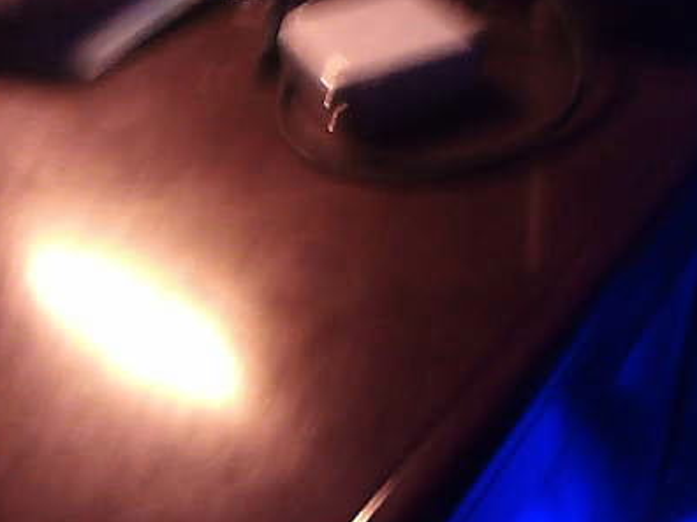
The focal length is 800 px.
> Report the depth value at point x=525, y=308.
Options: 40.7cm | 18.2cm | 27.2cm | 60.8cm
27.2cm
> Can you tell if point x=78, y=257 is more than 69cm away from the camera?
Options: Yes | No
No
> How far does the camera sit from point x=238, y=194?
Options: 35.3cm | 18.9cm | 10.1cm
35.3cm
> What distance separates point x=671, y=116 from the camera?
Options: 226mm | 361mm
361mm
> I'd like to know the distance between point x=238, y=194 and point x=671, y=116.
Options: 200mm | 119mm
200mm
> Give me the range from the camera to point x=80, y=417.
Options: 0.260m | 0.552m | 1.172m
0.260m
